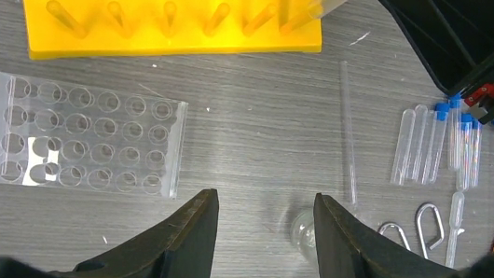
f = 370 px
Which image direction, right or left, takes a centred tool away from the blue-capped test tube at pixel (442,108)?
left
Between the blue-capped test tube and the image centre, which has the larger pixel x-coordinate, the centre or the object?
the object
